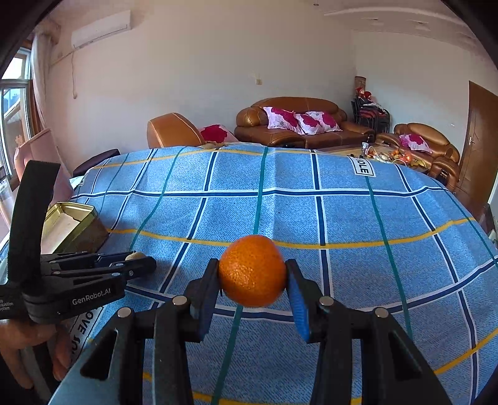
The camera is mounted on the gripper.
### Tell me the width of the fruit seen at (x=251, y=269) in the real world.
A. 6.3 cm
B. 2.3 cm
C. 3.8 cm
C.

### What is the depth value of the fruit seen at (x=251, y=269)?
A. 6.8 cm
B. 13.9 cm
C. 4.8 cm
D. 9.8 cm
D.

